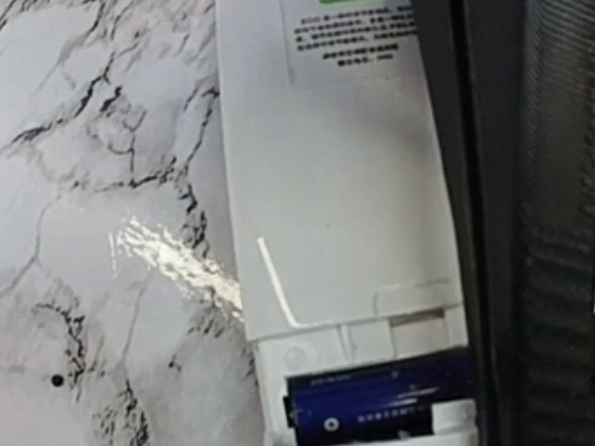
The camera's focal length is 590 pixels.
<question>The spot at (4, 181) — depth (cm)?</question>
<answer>12.7</answer>
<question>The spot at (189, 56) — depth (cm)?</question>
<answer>13.0</answer>
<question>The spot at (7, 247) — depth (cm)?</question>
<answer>12.2</answer>
